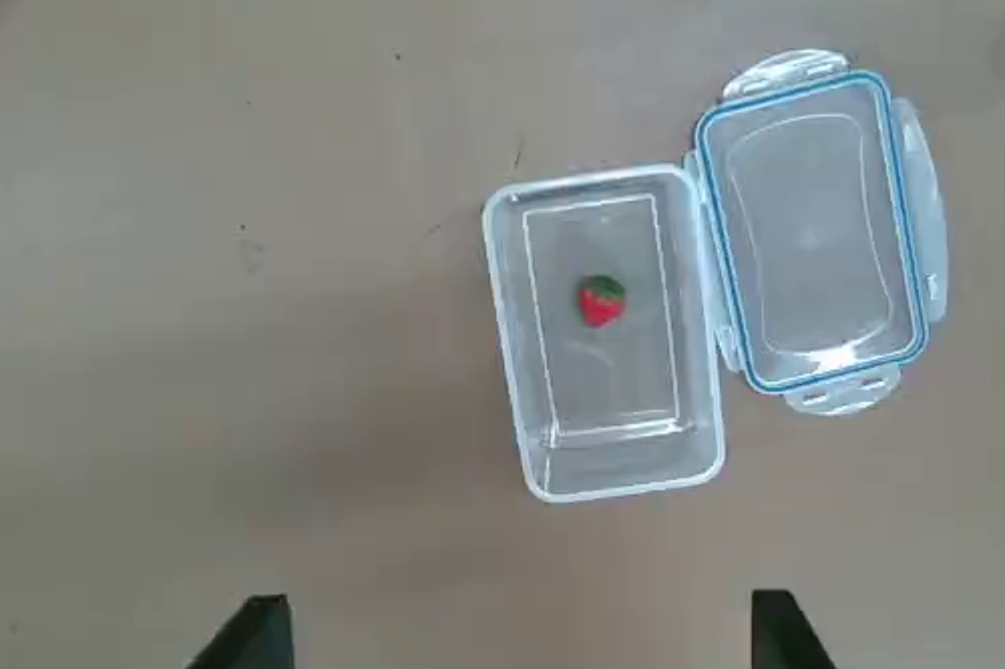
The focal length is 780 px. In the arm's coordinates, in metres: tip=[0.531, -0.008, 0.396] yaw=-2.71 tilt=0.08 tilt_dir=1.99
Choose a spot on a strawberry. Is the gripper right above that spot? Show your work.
Strawberry: pixel (601, 300)
Going straight down, the gripper lands at: (561, 293)
Error right in the picture: about 0.028 m
Error up in the picture: about -0.002 m
Picture right, in the arm's axes = (cos(yaw), sin(yaw)) = (cos(-2.71), sin(-2.71)) = (-0.908, -0.418)
Picture up, in the arm's axes = (-sin(yaw), cos(yaw)) = (0.418, -0.908)
Move = error right * picture right + error up * picture up = 0.028 * (-0.908, -0.418) + (-0.002) * (0.418, -0.908) = (-0.026, -0.010) m
Goal = tip + move = (0.531, -0.008) + (-0.026, -0.010) = (0.505, -0.018) m
Length of the move = sqrt((-0.026)^2 + (-0.010)^2) = 0.028 m
Lined up (within 0.02 m)? 0.028 >= 0.02, so no
